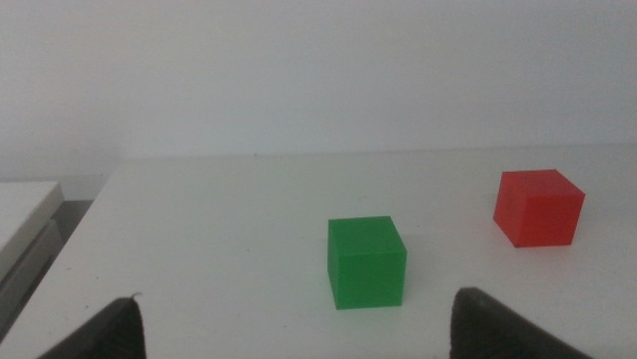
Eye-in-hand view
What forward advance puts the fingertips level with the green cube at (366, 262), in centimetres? 21.6
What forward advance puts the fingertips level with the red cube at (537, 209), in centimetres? 28.9
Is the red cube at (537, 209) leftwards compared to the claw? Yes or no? No
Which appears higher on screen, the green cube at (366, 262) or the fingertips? The green cube at (366, 262)
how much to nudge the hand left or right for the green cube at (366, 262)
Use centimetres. right 5.7
